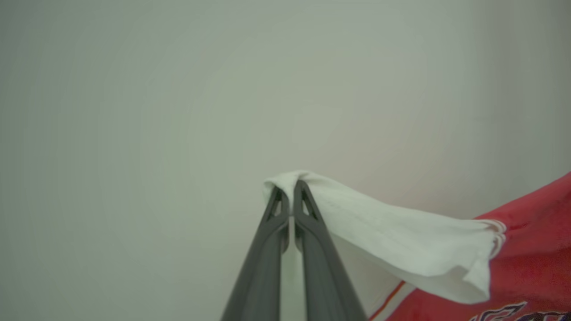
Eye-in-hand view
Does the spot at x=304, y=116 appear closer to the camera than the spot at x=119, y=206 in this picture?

nope

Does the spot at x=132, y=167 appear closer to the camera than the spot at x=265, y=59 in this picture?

yep

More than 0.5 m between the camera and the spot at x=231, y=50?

nope

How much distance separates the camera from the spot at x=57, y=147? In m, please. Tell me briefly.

Looks like 0.245 m.

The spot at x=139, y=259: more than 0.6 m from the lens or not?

nope

